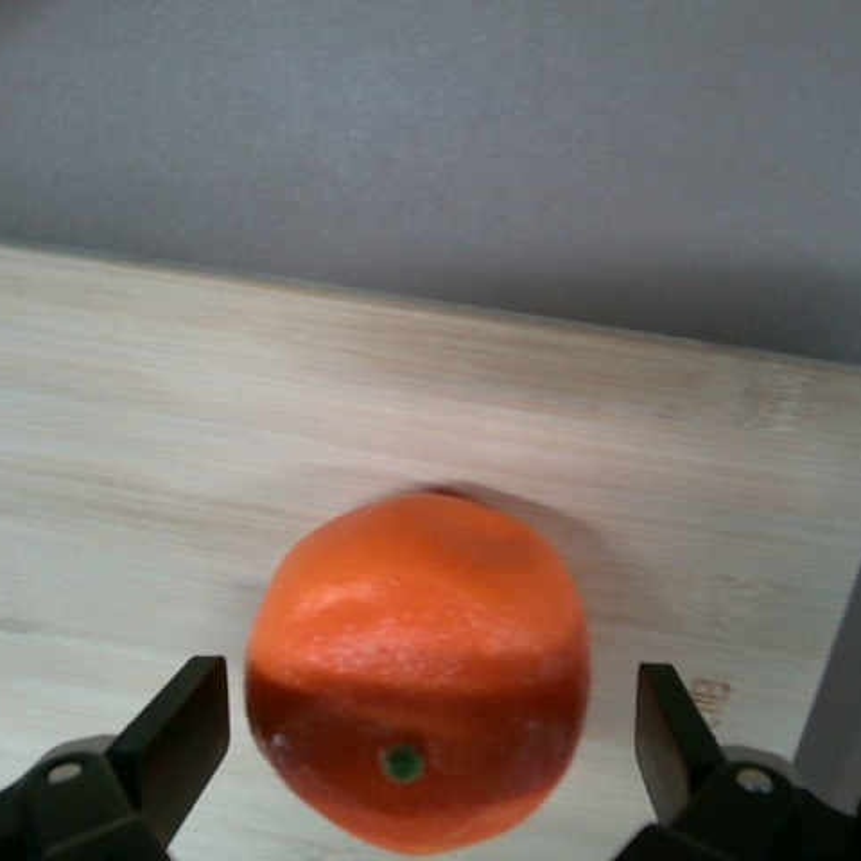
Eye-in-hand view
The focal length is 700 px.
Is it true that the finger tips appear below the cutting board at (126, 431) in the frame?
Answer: Yes
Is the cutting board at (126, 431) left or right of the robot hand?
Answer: Left
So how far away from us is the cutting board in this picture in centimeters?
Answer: Approx. 17.7 cm
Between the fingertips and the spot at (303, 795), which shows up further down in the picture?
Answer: The spot at (303, 795)
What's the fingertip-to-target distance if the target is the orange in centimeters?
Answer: Approx. 4.1 cm
